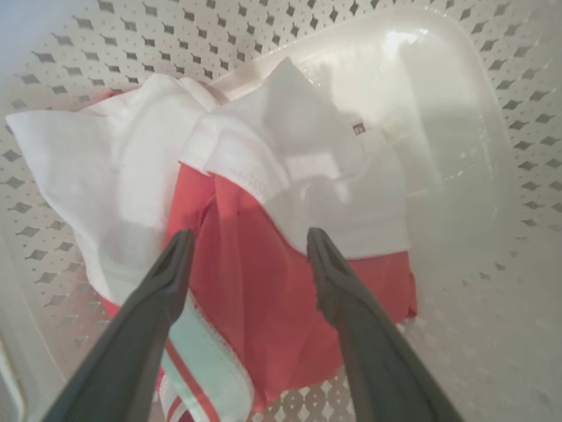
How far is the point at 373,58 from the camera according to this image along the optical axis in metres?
0.19

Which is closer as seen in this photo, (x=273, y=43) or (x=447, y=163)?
(x=273, y=43)

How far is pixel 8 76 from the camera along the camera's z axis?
0.364 feet

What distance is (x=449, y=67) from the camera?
170 mm

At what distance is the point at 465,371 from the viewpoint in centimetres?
15.5

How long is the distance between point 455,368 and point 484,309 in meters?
0.04

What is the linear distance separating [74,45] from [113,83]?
0.03 metres

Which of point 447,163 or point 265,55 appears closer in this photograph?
point 265,55

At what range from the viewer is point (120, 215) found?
0.17 m

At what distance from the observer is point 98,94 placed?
14.5 cm

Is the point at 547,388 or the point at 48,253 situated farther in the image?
the point at 48,253

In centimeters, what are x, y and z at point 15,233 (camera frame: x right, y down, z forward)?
(-13.9, 1.2, 13.9)

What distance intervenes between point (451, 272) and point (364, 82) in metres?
0.15

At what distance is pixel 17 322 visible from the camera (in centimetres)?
13.3

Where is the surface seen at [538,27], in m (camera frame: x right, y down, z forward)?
(0.103, -0.074, 0.114)

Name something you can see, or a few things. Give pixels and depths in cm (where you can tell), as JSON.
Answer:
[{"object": "basket", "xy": [560, 147], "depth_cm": 13.2}, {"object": "clothes", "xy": [297, 175]}]

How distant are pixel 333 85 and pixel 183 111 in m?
0.10

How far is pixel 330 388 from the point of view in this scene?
0.570 ft
